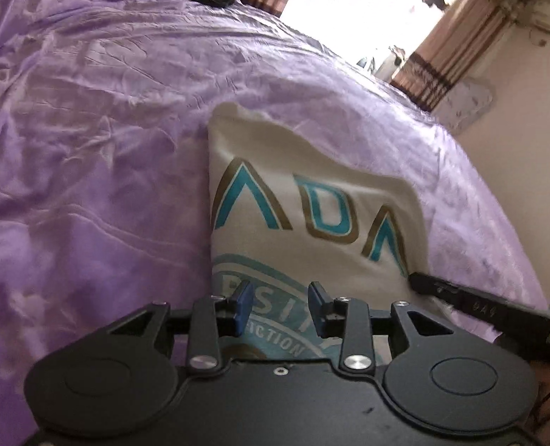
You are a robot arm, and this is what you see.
<question>What's the depth of the purple bedspread @ <100, 170> in this frame? In cm, please.</question>
<answer>17.3</answer>
<question>What's the depth of the folded cream T-shirt @ <311, 219> in this frame? In cm, please.</question>
<answer>23.3</answer>
<question>What's the depth of pixel <222, 314> in this frame? In cm, please.</question>
<answer>9.9</answer>
<question>What's the depth of pixel <277, 330> in this frame? In cm, please.</question>
<answer>16.1</answer>
<question>What's the depth of pixel <458, 131> in this frame? In cm, please.</question>
<answer>168.4</answer>
